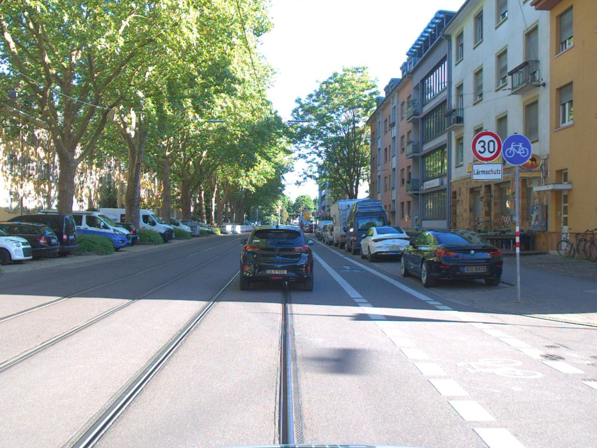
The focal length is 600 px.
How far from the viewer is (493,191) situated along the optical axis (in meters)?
31.3

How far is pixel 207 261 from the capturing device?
78.5ft

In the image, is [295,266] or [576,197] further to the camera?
[576,197]

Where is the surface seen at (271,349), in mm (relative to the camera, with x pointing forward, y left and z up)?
(7346, 335, -1456)

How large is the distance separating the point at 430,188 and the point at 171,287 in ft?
106

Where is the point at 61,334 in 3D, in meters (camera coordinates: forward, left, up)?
(8.42, 3.32, -1.47)

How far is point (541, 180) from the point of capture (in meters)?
25.5

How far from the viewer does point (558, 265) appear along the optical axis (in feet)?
63.4

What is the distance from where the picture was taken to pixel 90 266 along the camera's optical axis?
2115 cm

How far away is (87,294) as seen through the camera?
12.7 meters

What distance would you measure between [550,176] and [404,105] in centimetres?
3017

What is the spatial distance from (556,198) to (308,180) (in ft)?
152

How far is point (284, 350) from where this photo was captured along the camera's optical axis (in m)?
7.40

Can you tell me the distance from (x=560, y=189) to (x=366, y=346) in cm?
1907

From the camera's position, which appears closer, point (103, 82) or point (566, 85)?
point (566, 85)

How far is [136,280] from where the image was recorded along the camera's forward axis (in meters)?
16.0

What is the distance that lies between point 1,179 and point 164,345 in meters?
46.3

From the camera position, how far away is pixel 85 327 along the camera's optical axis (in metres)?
8.90

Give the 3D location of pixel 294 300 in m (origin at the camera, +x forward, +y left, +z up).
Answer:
(12.12, 0.07, -1.46)

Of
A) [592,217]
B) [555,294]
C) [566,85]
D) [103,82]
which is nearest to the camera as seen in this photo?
[555,294]

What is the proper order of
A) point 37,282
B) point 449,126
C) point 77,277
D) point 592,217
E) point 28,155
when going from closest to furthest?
point 37,282
point 77,277
point 592,217
point 449,126
point 28,155

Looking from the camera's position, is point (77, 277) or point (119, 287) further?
point (77, 277)

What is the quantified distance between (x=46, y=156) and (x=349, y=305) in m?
52.6
